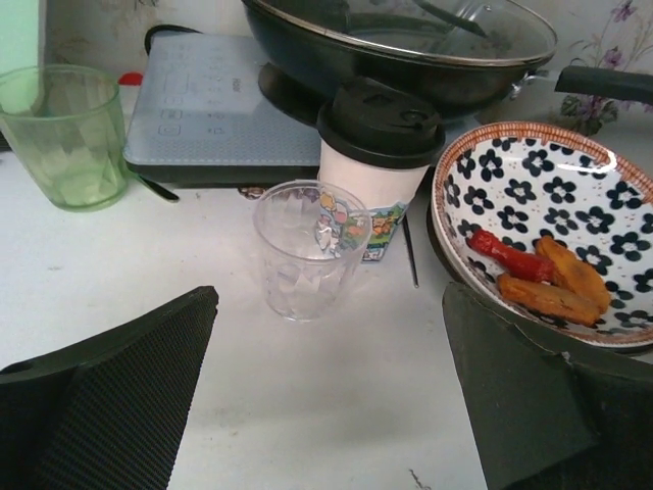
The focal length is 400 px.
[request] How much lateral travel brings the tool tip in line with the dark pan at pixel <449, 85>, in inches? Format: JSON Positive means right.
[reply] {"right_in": 3.8}
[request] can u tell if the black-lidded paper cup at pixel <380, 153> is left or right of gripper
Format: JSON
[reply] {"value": "right"}
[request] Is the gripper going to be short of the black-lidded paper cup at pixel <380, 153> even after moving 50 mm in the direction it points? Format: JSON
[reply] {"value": true}
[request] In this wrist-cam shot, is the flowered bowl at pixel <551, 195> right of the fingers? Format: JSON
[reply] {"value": true}
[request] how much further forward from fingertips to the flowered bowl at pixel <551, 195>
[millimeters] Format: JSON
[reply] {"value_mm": 178}
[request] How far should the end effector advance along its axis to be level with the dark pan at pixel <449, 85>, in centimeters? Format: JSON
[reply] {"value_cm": 21.1}
